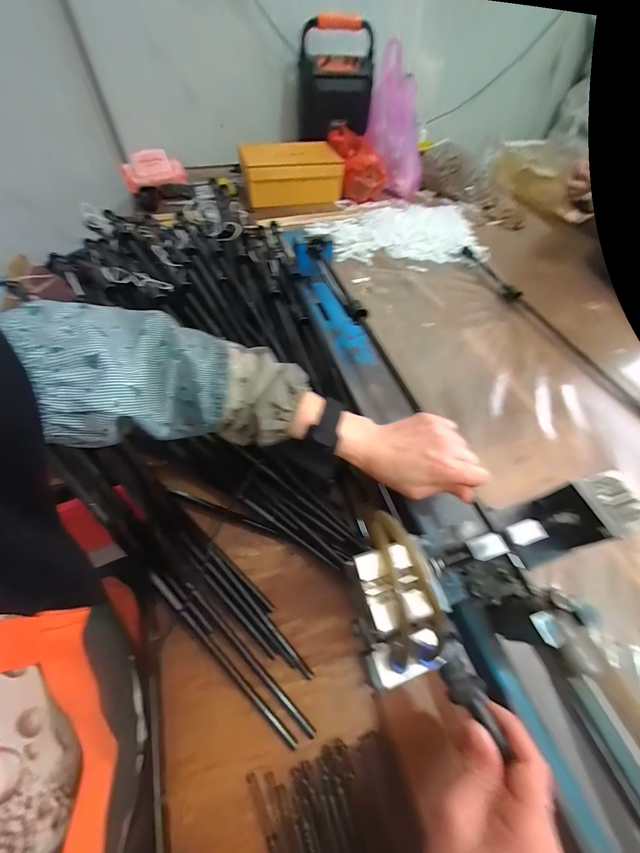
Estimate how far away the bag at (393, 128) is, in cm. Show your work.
Edges: (392, 38), (403, 199)
Real size ≈ 45.9 cm
Size in pixels = sqrt((403 - 392)^2 + (199 - 38)^2) = 161 px
Focal length ≈ 300 px
Distance from the camera = focal length * real size / size in pixels = 300 * 45.9 / 161 = 85.5 cm
